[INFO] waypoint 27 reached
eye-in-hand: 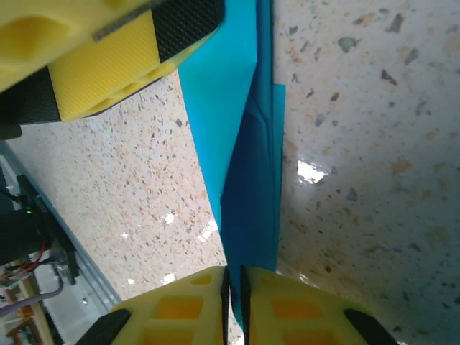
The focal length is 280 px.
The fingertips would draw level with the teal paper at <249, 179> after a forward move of 0.014 m.
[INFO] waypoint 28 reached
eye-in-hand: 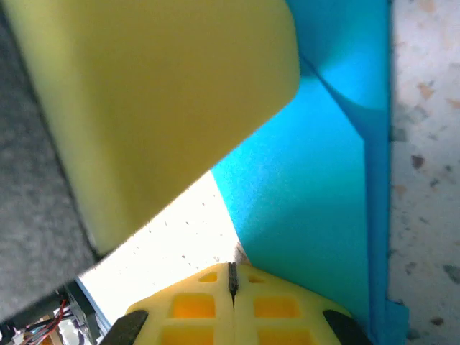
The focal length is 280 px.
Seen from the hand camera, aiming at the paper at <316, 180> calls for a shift up.
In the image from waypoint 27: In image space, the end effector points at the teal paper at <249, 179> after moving up.
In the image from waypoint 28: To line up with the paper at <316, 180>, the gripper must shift right.
